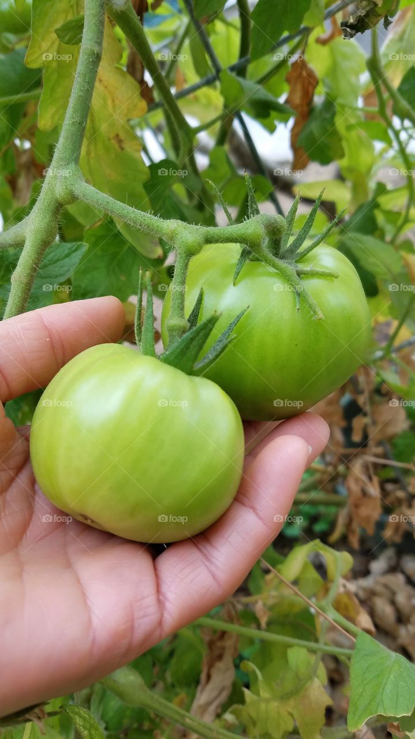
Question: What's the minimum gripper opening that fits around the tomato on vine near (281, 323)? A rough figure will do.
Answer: Approximately 0.07 m

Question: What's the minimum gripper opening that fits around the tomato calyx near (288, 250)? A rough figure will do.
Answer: Approximately 0.05 m

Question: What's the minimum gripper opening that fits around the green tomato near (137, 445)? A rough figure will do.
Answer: Approximately 0.06 m

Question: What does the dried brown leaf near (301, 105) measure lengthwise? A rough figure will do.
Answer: Approximately 0.06 m

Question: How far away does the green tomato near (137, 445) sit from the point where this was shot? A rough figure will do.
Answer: Approximately 0.24 m

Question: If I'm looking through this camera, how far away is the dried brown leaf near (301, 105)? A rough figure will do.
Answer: Approximately 0.42 m

